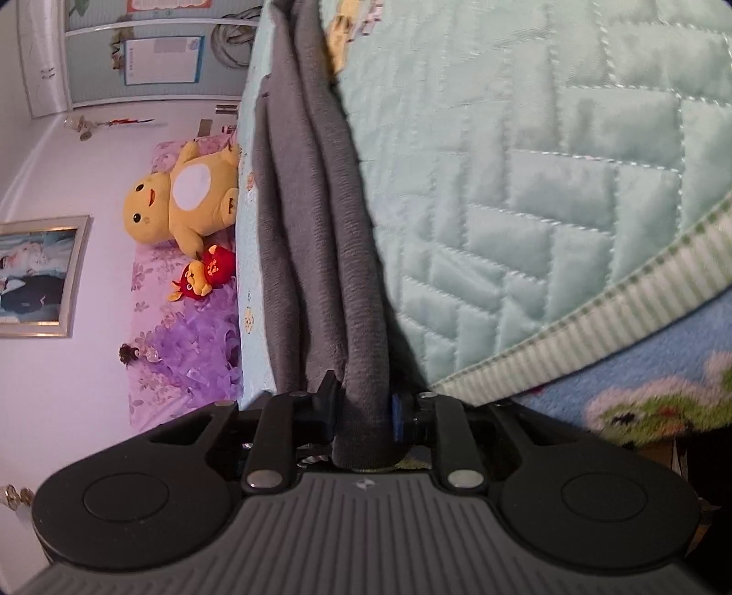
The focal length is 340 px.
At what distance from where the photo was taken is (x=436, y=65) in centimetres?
10.9

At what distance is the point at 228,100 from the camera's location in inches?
85.13

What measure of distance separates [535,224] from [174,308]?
153.5 cm

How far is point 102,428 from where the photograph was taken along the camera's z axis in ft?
3.740

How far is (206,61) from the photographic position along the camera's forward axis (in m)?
1.838

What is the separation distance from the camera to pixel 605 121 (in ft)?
0.178

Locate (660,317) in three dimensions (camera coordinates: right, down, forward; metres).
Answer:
(0.061, 0.003, 0.052)

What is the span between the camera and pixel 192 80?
1.938 metres

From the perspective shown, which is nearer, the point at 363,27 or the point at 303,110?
the point at 363,27

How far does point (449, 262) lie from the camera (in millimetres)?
115

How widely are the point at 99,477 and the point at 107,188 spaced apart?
2.302 metres

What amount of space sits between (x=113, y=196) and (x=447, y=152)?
2224 mm

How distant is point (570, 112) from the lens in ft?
0.203

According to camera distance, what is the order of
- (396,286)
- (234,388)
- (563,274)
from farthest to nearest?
(234,388)
(396,286)
(563,274)

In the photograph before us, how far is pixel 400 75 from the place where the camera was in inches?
5.29

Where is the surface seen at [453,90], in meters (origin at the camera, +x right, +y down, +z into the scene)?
(0.030, -0.074, 0.102)

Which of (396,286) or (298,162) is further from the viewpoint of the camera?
(298,162)

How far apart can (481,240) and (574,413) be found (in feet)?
0.195

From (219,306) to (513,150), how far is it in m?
1.271

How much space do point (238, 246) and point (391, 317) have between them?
111.7cm

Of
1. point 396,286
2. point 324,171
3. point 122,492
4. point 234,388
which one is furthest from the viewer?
point 234,388

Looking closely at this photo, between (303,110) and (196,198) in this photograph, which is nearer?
(303,110)

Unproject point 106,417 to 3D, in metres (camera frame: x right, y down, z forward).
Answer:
(-1.208, 0.530, 1.166)
